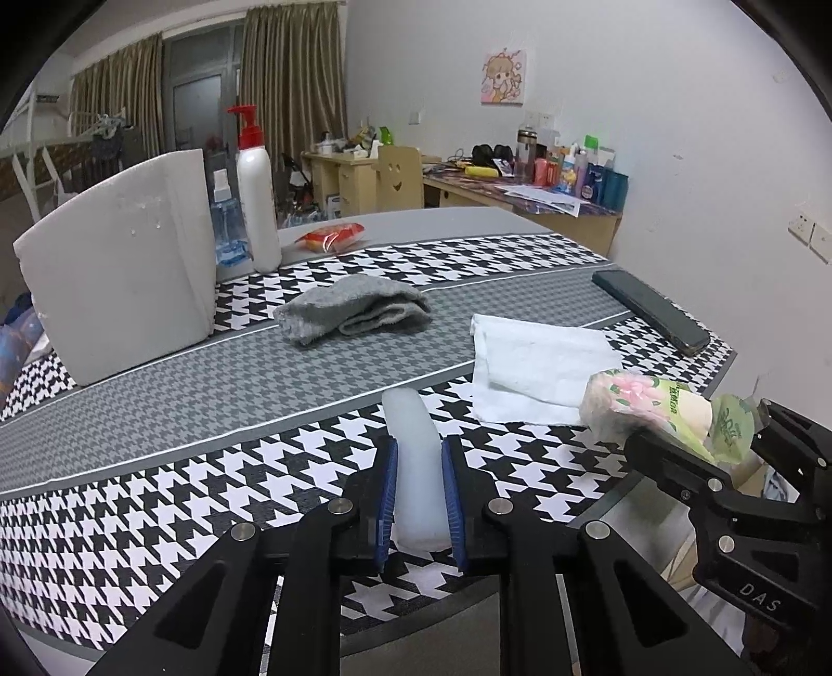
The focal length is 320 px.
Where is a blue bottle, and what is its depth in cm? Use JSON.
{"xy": [226, 217], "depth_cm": 32.1}
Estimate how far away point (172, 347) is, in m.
0.22
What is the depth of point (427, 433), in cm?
13.4
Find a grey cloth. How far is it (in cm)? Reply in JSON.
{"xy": [359, 303], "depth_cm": 23.3}
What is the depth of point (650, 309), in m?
0.29
